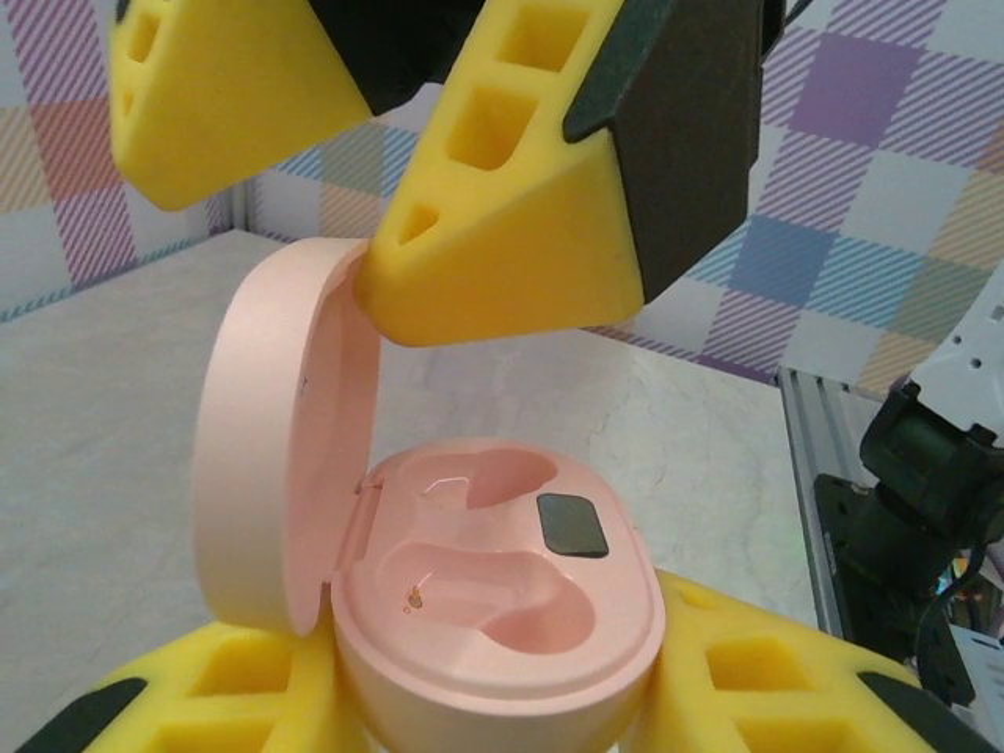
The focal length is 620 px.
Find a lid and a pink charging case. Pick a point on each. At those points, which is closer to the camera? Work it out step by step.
Lid: at (284, 432), depth ≈ 5.3 cm
Pink charging case: at (482, 568), depth ≈ 7.6 cm
Comparison: 5.3 < 7.6
Answer: lid
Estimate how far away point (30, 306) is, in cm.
60.3
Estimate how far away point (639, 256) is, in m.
0.08
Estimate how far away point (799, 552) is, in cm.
46.2
